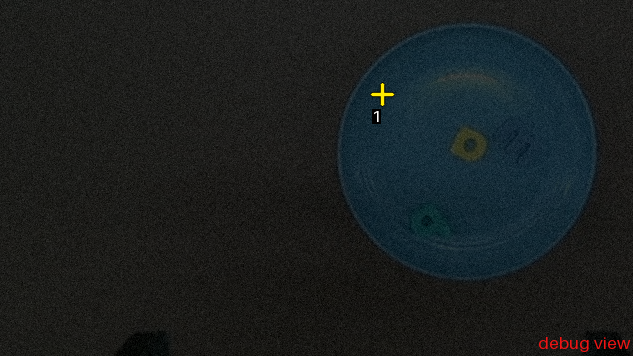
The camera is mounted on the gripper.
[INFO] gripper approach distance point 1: 38 cm.
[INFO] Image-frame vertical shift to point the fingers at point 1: Up.
